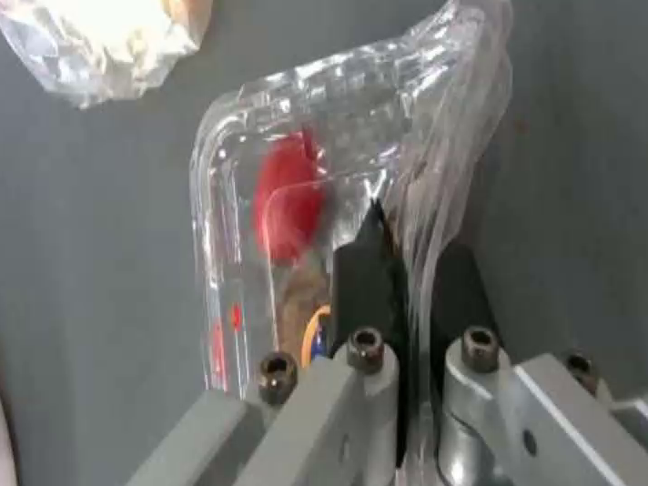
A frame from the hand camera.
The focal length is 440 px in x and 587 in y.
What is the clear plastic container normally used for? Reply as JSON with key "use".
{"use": "holding and protecting food or other small items"}
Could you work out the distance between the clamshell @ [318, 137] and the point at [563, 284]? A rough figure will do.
roughly 8 centimeters
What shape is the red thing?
A blurry, elongated oval
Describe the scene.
A metal gripper with black fingertips is pinching the edge of a clear plastic container on a plain grey surface. A blurred red shape and a brownish patch show in or through the plastic. Another piece of shiny, crinkled clear plastic is partly visible at the upper left.
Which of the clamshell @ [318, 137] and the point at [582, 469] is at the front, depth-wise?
the point at [582, 469]
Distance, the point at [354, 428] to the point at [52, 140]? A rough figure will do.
roughly 22 centimeters
